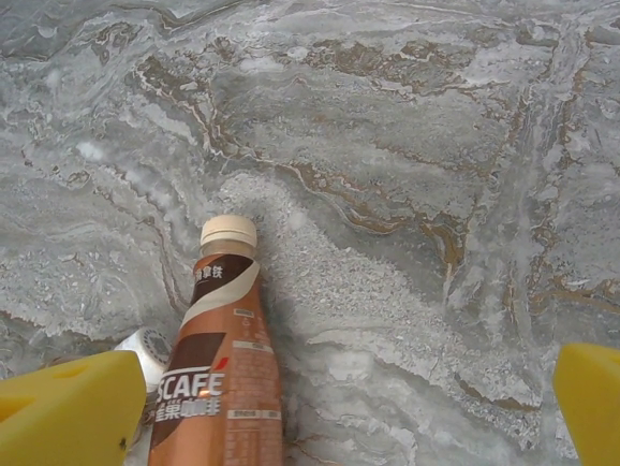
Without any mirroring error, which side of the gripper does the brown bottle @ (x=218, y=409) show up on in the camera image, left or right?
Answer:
Left
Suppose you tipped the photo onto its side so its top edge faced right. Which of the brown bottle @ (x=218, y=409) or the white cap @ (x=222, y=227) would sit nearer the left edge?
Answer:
The brown bottle
